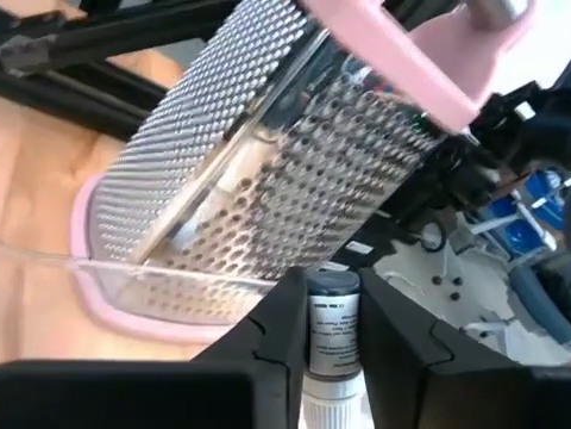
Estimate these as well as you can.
Along the viewing direction, how far away is the small white bottle at (330, 340) in cm? Number only.
9
Along the viewing direction, how far away is the surface at (176, 194) in cm? Number only.
17
Along the viewing direction, how far away is the surface at (174, 130) in cm? Number only.
18
Along the viewing direction, how far away is the surface at (52, 242) in cm? Number only.
21
Along the viewing direction, how far away is the surface at (372, 229) in cm? Number only.
49
Along the viewing direction, how far away is the surface at (483, 145) in cm? Number only.
46
The surface at (295, 222) is how far from the camera in cm? Number only.
20
